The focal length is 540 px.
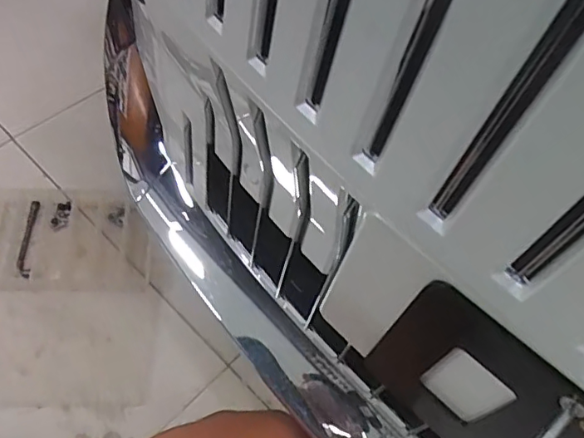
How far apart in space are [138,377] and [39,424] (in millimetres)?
147

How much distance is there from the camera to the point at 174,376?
788 mm

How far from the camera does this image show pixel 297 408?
542mm

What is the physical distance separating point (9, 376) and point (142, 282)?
0.235 meters

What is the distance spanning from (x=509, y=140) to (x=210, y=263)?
0.641m

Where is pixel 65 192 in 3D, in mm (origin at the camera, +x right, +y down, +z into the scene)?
(-388, -45, 881)

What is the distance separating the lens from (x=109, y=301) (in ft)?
2.712

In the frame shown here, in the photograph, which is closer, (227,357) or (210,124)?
(210,124)

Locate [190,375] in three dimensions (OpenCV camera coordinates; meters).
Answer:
(-0.151, 0.233, 0.792)

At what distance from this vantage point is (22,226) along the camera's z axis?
2.790 feet

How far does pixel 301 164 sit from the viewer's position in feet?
1.071

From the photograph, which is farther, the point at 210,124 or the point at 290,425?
the point at 290,425

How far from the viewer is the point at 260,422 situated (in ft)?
1.932

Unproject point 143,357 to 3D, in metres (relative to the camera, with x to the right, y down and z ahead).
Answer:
(-0.224, 0.209, 0.793)

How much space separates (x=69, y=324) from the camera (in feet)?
2.608

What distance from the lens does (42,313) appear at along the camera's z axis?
2.618 ft

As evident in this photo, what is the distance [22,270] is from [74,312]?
111mm

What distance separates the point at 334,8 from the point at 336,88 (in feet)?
0.144

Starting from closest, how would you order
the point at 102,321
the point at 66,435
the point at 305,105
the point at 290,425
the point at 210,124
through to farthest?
the point at 305,105 < the point at 210,124 < the point at 290,425 < the point at 66,435 < the point at 102,321

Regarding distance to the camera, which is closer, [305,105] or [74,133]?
[305,105]

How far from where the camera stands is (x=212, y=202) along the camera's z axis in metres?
0.562

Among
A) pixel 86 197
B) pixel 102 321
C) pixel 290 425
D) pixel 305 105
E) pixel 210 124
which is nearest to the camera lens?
pixel 305 105

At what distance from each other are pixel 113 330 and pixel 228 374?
190 millimetres
